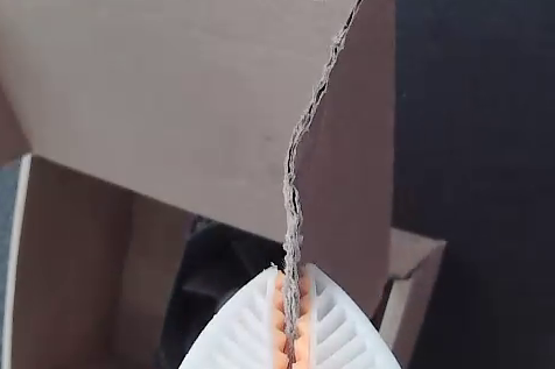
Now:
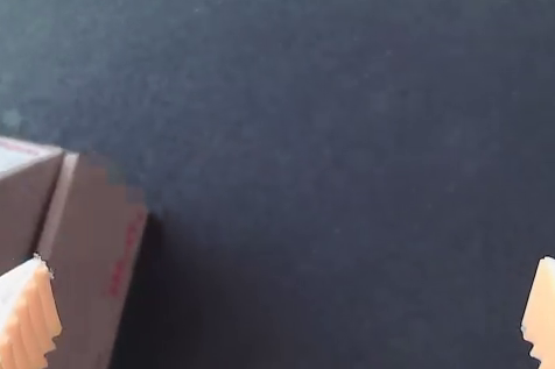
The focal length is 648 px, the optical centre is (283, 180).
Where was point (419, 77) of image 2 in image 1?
out of view
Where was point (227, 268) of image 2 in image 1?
[519, 344]
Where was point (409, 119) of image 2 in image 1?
out of view
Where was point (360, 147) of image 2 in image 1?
out of view
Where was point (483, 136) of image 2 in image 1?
out of view
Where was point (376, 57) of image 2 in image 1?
out of view
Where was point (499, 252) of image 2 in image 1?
out of view
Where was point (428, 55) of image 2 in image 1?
out of view
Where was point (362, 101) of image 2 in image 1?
out of view
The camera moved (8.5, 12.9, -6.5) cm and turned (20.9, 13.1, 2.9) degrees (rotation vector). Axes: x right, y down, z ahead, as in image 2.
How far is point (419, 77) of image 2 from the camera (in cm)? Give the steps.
Match in image 1: out of view, so can't triangulate
Estimated depth ≈ 33.5 cm
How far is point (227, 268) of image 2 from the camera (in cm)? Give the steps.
Match in image 1: (519, 344)
Lens distortion: too large to triangulate
Estimated depth ≈ 31.7 cm
